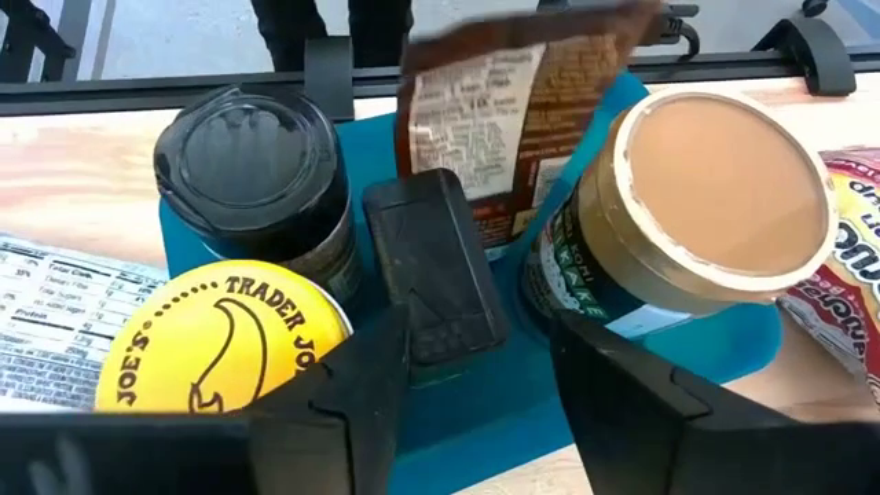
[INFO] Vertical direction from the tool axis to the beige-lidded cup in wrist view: up
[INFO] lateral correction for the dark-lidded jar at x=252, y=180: left
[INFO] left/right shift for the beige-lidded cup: right by 2 inches
